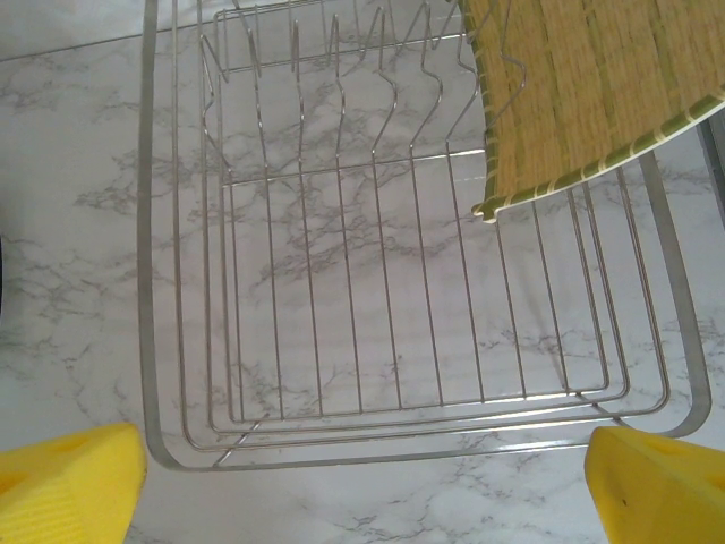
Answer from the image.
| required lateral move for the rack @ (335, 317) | left |
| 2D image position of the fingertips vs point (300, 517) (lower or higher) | higher |
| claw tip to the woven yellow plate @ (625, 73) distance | 10.3 inches |
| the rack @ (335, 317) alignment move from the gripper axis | 1.0 inches to the left; 4.5 inches down |
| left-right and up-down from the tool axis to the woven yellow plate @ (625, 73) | 5.8 inches to the right; 2.8 inches up |
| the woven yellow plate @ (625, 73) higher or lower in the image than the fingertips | higher |
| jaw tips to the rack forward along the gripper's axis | 10.0 inches |
